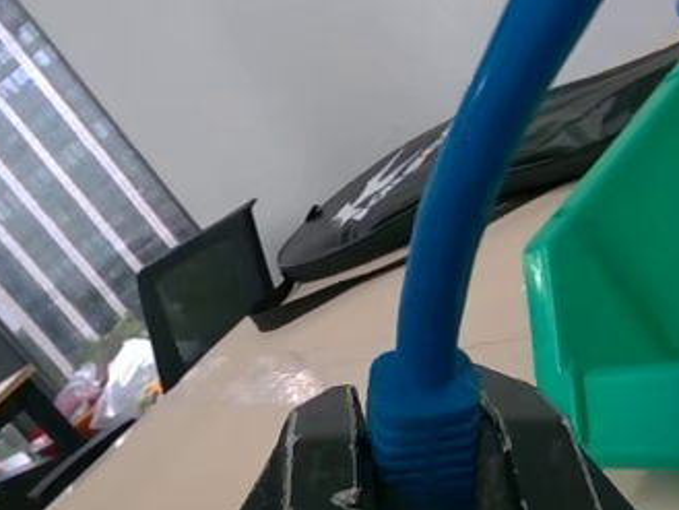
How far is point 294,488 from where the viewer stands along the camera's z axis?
0.230 feet

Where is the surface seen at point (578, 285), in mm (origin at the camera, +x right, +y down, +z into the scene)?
(64, 9, 219)

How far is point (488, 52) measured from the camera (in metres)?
0.065

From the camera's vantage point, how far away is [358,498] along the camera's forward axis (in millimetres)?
69

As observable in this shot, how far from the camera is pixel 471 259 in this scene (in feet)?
0.233

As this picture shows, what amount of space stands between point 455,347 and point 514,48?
0.028 m

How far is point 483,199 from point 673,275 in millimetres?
192

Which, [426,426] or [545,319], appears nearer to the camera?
[426,426]

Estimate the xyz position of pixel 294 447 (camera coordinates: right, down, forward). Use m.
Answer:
(-0.004, 0.018, 0.075)

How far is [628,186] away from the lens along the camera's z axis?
0.239m

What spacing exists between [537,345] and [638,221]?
5.3 cm

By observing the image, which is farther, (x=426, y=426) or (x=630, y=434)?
(x=630, y=434)

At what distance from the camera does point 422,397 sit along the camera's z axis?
77 millimetres

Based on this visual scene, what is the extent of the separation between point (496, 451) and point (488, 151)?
1.10 inches

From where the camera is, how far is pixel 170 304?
1.047 m

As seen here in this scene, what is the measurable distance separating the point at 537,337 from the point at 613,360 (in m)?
0.022

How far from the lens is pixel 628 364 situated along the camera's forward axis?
0.218 metres

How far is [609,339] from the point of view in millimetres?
218

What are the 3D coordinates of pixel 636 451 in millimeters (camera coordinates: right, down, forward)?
(74, 49, 200)

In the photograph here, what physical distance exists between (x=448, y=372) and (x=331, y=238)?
0.595 metres
